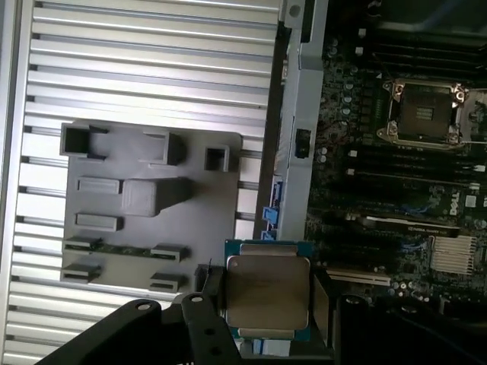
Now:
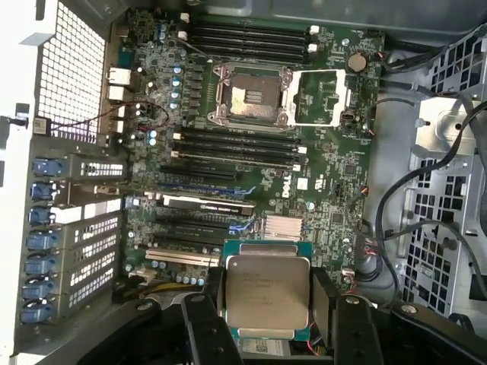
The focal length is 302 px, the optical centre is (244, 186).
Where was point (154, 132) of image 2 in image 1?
[325, 149]
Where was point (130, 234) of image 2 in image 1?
hidden
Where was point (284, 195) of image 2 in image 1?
[451, 212]
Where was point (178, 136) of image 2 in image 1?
[355, 153]
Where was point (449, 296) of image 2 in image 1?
out of view
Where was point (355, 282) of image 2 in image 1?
out of view
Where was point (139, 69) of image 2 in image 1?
hidden
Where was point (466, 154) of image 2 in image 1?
out of view
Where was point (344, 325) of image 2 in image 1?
on the gripper
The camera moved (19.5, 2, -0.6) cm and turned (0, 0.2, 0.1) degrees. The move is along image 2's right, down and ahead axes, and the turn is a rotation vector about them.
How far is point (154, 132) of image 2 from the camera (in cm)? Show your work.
Match in image 1: (325, 149)
Lens distortion: small
With the camera's turn undone = (325, 149) rotated by (0, -0.2, -0.1) degrees = (324, 149)
Shift in x = 324 − 154 = 170 px
Pixels from centre = 324 − 244 = 80 px
Depth = (focal length × move right − pixels from centre × move ahead) ÷ shift = (302 × 19.5 − 80 × (-0.6)) ÷ 170 = (5889 − (-48)) ÷ 170 = 5937 ÷ 170 = 34.9 cm
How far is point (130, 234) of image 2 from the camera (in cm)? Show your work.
Match in image 1: hidden, so can't triangulate
Depth ≈ 36.3 cm
